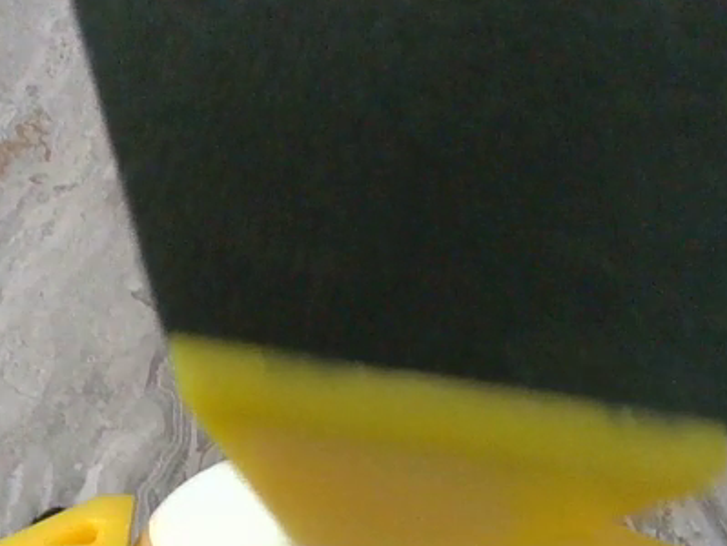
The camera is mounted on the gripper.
**What is the depth value of the spot at pixel <578, 384> (mm)?**
Around 52 mm

**In the actual world, the spot at pixel <602, 503> is how far from the spot at pixel <578, 384> (mm)?**
Around 10 mm

**What's the range from the camera to the spot at pixel <62, 104> (mm)?**
Around 311 mm

